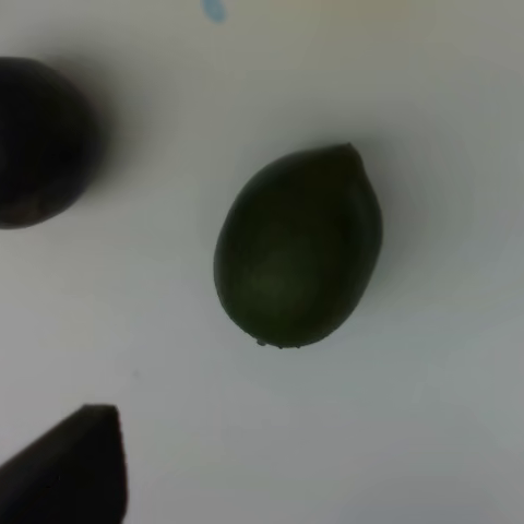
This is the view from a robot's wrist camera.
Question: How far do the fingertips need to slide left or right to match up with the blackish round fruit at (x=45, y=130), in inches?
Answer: 4.1 in to the left.

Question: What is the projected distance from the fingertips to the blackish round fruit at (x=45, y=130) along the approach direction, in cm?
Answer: ~12.9 cm.

